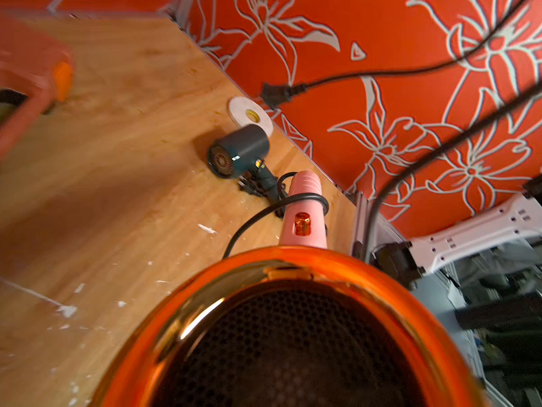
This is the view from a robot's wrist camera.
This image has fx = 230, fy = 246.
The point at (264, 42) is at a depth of 24.4 in.
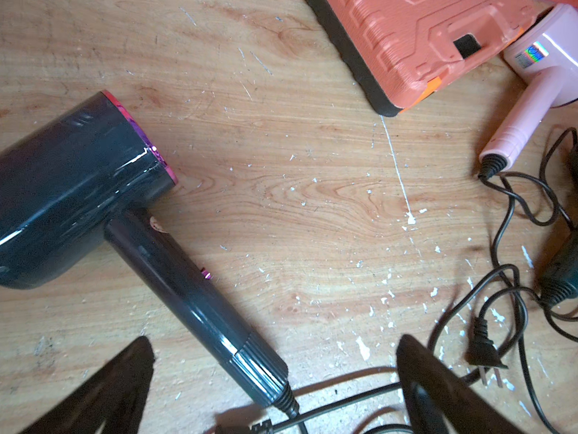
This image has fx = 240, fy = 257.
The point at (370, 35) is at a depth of 9.7 in.
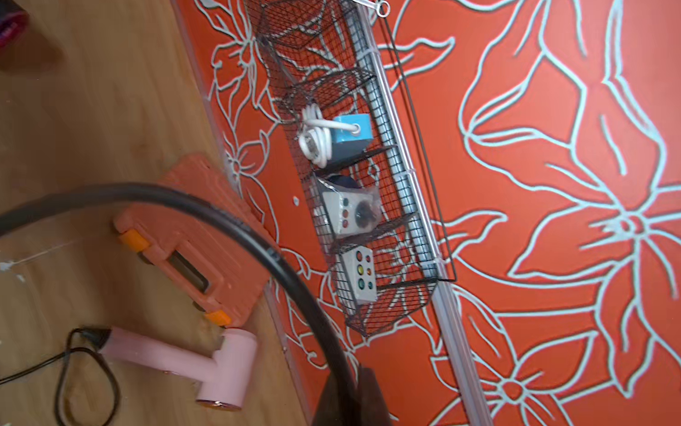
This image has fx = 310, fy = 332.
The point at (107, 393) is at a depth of 14.9 in.
